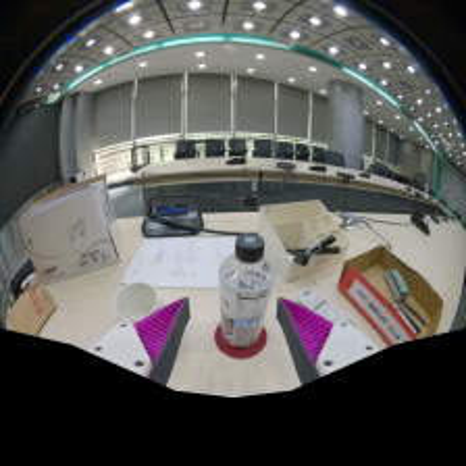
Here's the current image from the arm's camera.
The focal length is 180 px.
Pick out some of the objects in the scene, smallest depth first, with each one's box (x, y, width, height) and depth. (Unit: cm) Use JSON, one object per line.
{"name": "clear plastic bottle", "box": [218, 233, 57, 114], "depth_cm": 18.3}
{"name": "red round coaster", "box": [214, 325, 52, 35], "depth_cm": 24.6}
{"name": "white cup", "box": [112, 283, 50, 39], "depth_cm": 26.0}
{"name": "white remote control", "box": [297, 289, 50, 33], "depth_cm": 31.3}
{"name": "beige desk organizer", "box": [258, 200, 92, 83], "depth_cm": 44.2}
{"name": "white paper sheet", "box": [123, 237, 112, 50], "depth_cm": 45.1}
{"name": "black office chair", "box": [325, 150, 20, 16], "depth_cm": 289.6}
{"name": "black office chair", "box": [175, 139, 23, 21], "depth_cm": 401.5}
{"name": "black office chair", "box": [206, 139, 19, 19], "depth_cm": 423.6}
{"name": "black office chair", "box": [229, 139, 19, 17], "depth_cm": 453.1}
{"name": "black office chair", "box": [252, 139, 21, 19], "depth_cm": 463.6}
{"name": "black office chair", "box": [277, 141, 16, 19], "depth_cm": 487.5}
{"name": "black office chair", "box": [295, 144, 15, 18], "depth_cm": 518.7}
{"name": "black office chair", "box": [312, 146, 13, 16], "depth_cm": 526.3}

